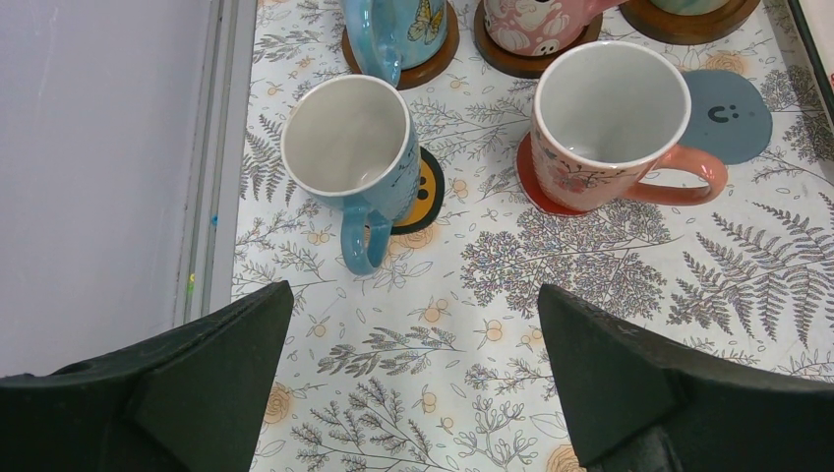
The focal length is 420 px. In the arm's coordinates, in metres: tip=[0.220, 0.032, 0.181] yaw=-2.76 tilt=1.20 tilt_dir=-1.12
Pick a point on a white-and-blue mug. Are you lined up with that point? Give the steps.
White-and-blue mug: pixel (348, 137)
Where the gripper would land if lowered vertically: (455, 338)
Error right in the image ~ -0.070 m
Error up in the image ~ 0.141 m
Image right, in the arm's axes = (cos(yaw), sin(yaw)) = (cos(-2.76), sin(-2.76)) = (-0.928, -0.372)
Image up, in the arm's axes = (-sin(yaw), cos(yaw)) = (0.372, -0.928)
Move = error right * image right + error up * image up = -0.070 * (-0.928, -0.372) + 0.141 * (0.372, -0.928) = (0.117, -0.105) m
Target = tip + move = (0.220, 0.032) + (0.117, -0.105) = (0.337, -0.073) m
Distance to move = sqrt(0.117**2 + (-0.105)**2) = 0.157 m
Lined up (within 0.02 m)? 0.157 >= 0.02, so no
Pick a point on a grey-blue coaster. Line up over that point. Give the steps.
Grey-blue coaster: pixel (728, 132)
Where the gripper would land if lowered vertically: (455, 338)
Error right in the image ~ 0.213 m
Error up in the image ~ 0.149 m
Image right, in the arm's axes = (cos(yaw), sin(yaw)) = (cos(-2.76), sin(-2.76)) = (-0.928, -0.372)
Image up, in the arm's axes = (-sin(yaw), cos(yaw)) = (0.372, -0.928)
Move = error right * image right + error up * image up = 0.213 * (-0.928, -0.372) + 0.149 * (0.372, -0.928) = (-0.142, -0.218) m
Target = tip + move = (0.220, 0.032) + (-0.142, -0.218) = (0.078, -0.186) m
Distance to move = sqrt((-0.142)**2 + (-0.218)**2) = 0.260 m
Lined up before moving (within 0.02 m)? 0.260 >= 0.02, so no
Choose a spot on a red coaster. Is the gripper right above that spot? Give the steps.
Red coaster: pixel (546, 206)
Where the gripper would land if lowered vertically: (455, 338)
Error right in the image ~ 0.073 m
Error up in the image ~ 0.099 m
Image right, in the arm's axes = (cos(yaw), sin(yaw)) = (cos(-2.76), sin(-2.76)) = (-0.928, -0.372)
Image up, in the arm's axes = (-sin(yaw), cos(yaw)) = (0.372, -0.928)
Move = error right * image right + error up * image up = 0.073 * (-0.928, -0.372) + 0.099 * (0.372, -0.928) = (-0.031, -0.119) m
Target = tip + move = (0.220, 0.032) + (-0.031, -0.119) = (0.189, -0.087) m
Distance to move = sqrt((-0.031)**2 + (-0.119)**2) = 0.123 m
Lined up (within 0.02 m)? 0.123 >= 0.02, so no
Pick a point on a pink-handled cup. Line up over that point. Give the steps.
Pink-handled cup: pixel (612, 100)
Where the gripper would land if lowered vertically: (455, 338)
Error right in the image ~ 0.113 m
Error up in the image ~ 0.143 m
Image right, in the arm's axes = (cos(yaw), sin(yaw)) = (cos(-2.76), sin(-2.76)) = (-0.928, -0.372)
Image up, in the arm's axes = (-sin(yaw), cos(yaw)) = (0.372, -0.928)
Move = error right * image right + error up * image up = 0.113 * (-0.928, -0.372) + 0.143 * (0.372, -0.928) = (-0.052, -0.175) m
Target = tip + move = (0.220, 0.032) + (-0.052, -0.175) = (0.168, -0.143) m
Distance to move = sqrt((-0.052)**2 + (-0.175)**2) = 0.183 m
Lined up before moving (within 0.02 m)? 0.183 >= 0.02, so no
